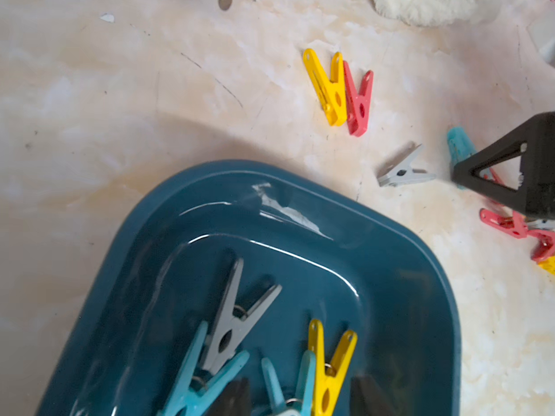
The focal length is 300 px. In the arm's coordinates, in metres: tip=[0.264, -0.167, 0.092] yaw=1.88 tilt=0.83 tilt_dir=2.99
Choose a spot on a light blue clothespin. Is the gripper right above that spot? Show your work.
Light blue clothespin: pixel (188, 403)
Going straight down, the gripper lands at: (237, 360)
Gap right in the picture ~ -0.024 m
Gap up in the picture ~ -0.015 m
Picture right, in the arm's axes = (cos(yaw), sin(yaw)) = (cos(1.88), sin(1.88)) = (-0.304, 0.953)
Picture up, in the arm's axes = (-sin(yaw), cos(yaw)) = (-0.953, -0.304)
Move = gap right * picture right + gap up * picture up = -0.024 * (-0.304, 0.953) + (-0.015) * (-0.953, -0.304) = (0.022, -0.018) m
New position = tip + move = (0.264, -0.167) + (0.022, -0.018) = (0.286, -0.185) m
Length of the move = sqrt(0.022**2 + (-0.018)**2) = 0.028 m
Lined up (within 0.02 m)? 0.028 >= 0.02, so no
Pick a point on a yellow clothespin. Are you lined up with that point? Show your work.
Yellow clothespin: pixel (330, 375)
Going straight down, the gripper lands at: (237, 360)
Gap right in the picture ~ 0.055 m
Gap up in the picture ~ -0.011 m
Picture right, in the arm's axes = (cos(yaw), sin(yaw)) = (cos(1.88), sin(1.88)) = (-0.304, 0.953)
Picture up, in the arm's axes = (-sin(yaw), cos(yaw)) = (-0.953, -0.304)
Move = gap right * picture right + gap up * picture up = 0.055 * (-0.304, 0.953) + (-0.011) * (-0.953, -0.304) = (-0.006, 0.056) m
New position = tip + move = (0.264, -0.167) + (-0.006, 0.056) = (0.258, -0.111) m
Length of the move = sqrt((-0.006)**2 + 0.056**2) = 0.056 m
Lined up (within 0.02 m)? 0.056 >= 0.02, so no
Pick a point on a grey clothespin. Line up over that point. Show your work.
Grey clothespin: pixel (401, 175)
Going straight down, the gripper lands at: (237, 360)
Gap right in the picture ~ 0.126 m
Gap up in the picture ~ 0.120 m
Picture right, in the arm's axes = (cos(yaw), sin(yaw)) = (cos(1.88), sin(1.88)) = (-0.304, 0.953)
Picture up, in the arm's axes = (-sin(yaw), cos(yaw)) = (-0.953, -0.304)
Move = gap right * picture right + gap up * picture up = 0.126 * (-0.304, 0.953) + 0.120 * (-0.953, -0.304) = (-0.153, 0.084) m
New position = tip + move = (0.264, -0.167) + (-0.153, 0.084) = (0.111, -0.083) m
Length of the move = sqrt((-0.153)**2 + 0.084**2) = 0.175 m
Already lined up (within 0.02 m)? 0.175 >= 0.02, so no
